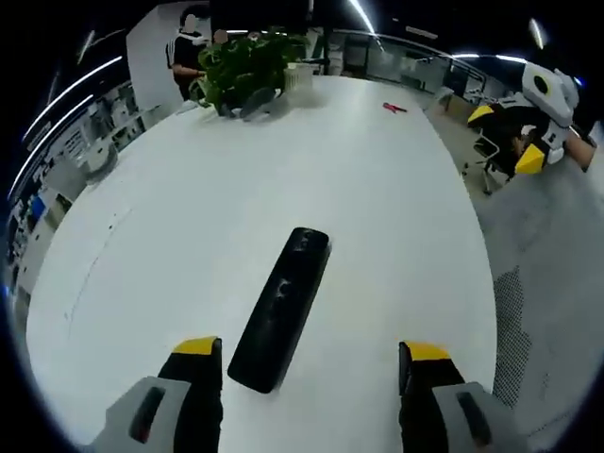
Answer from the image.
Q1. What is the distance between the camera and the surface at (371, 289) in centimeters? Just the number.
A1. 17

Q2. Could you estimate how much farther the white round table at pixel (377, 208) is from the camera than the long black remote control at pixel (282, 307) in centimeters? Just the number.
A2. 8

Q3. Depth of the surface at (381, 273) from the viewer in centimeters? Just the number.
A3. 18

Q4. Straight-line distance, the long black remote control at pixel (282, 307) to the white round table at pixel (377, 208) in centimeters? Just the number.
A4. 16

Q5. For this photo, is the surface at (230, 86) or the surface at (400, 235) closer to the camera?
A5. surface at (400, 235)

